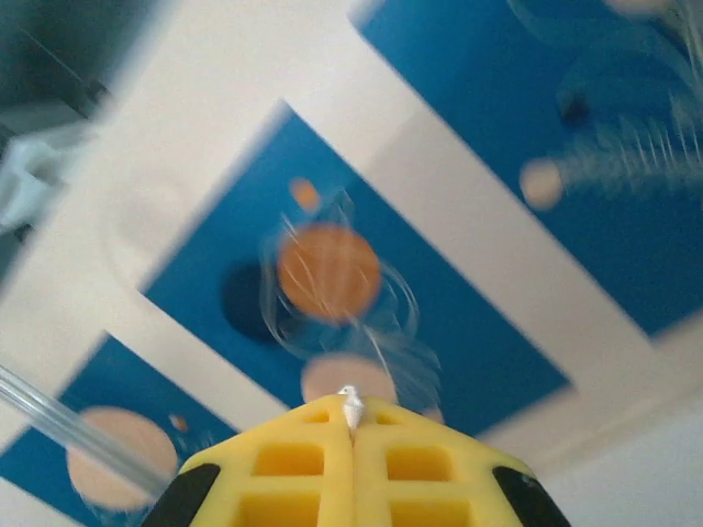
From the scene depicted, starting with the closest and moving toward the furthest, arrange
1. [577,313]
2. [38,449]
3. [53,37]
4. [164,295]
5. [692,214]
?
1. [692,214]
2. [577,313]
3. [164,295]
4. [38,449]
5. [53,37]

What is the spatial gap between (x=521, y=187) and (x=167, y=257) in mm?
540

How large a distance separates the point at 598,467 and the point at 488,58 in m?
0.656

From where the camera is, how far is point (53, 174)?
9.767ft

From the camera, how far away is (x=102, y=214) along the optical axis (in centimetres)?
67.3

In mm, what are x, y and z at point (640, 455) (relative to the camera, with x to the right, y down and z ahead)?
(452, 297, 663)

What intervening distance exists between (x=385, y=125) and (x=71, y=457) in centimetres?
88.5

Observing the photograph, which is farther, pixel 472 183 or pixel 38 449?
pixel 38 449

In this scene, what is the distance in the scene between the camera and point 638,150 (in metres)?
0.524

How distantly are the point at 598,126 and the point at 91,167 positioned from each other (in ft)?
2.291

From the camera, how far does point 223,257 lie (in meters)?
0.675

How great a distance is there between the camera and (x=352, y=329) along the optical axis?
0.699m

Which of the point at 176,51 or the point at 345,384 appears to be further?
the point at 345,384

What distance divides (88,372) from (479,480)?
37.45 inches

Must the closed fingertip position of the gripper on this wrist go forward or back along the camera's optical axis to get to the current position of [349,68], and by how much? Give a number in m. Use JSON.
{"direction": "forward", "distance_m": 0.437}

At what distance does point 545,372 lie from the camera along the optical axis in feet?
2.243

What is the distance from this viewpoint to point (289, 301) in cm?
69.3

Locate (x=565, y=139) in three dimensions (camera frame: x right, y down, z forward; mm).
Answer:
(267, -153, 531)

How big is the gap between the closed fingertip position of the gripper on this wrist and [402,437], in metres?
0.023

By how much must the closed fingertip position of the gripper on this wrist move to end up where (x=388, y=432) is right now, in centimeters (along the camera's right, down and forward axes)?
(0.5, -0.4, -1.9)

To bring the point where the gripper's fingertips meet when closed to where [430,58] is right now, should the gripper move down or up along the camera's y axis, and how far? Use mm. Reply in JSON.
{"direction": "up", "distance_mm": 278}

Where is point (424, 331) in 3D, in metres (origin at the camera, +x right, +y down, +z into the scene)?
(0.118, 0.106, 0.681)

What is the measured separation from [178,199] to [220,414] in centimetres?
43.1

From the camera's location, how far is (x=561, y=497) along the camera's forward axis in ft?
2.342

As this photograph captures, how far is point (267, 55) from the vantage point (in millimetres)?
537

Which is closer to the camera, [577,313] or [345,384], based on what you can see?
[577,313]

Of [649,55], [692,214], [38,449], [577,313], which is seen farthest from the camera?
[38,449]
